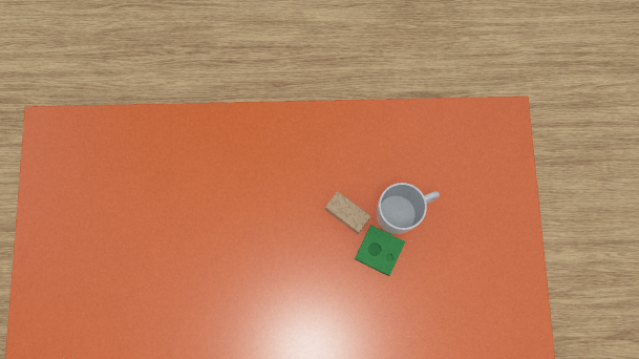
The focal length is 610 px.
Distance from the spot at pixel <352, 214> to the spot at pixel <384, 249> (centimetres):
8.0 cm
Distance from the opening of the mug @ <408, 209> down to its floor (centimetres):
7.3 cm
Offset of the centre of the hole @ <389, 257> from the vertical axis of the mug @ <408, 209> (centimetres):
7.8 cm
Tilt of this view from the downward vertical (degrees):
14°
